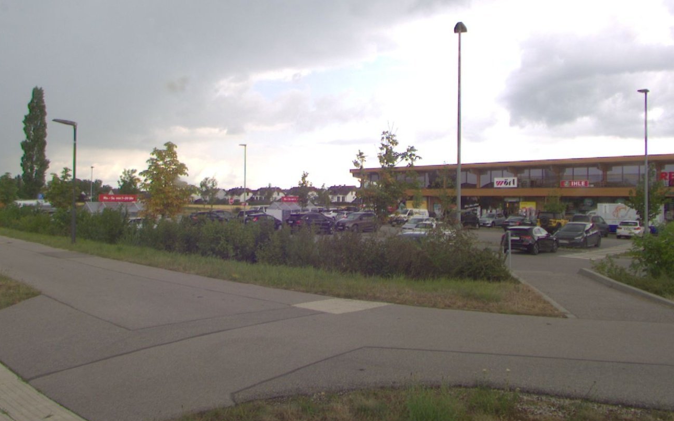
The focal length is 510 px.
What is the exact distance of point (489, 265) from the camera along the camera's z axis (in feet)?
33.6

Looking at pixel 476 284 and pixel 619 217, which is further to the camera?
pixel 619 217

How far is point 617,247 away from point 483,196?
118 ft

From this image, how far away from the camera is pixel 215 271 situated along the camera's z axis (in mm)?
10237

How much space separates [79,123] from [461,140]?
41.9ft

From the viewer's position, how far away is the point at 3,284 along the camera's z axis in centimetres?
809

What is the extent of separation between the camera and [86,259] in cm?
1254

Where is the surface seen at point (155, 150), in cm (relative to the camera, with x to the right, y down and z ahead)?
(-867, -276, 2392)

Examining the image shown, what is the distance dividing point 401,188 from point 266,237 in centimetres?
497

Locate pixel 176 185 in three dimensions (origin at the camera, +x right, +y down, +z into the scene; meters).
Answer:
(-7.60, -1.13, 23.69)

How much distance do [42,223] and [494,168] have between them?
63.6 m

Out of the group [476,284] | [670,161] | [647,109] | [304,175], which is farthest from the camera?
[670,161]

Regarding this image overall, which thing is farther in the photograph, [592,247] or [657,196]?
[592,247]

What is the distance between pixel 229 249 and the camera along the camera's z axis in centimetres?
1481

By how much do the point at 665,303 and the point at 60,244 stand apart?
647 inches

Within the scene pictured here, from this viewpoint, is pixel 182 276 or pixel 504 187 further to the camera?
pixel 504 187

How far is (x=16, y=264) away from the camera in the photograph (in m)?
11.0

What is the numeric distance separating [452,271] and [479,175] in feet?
234

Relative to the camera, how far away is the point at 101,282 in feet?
28.2

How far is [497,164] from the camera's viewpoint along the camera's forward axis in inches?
2952

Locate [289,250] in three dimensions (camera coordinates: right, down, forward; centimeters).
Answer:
(-137, 110, 1471)

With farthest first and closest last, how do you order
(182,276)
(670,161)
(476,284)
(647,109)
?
(670,161)
(647,109)
(182,276)
(476,284)

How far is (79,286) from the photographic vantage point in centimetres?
811
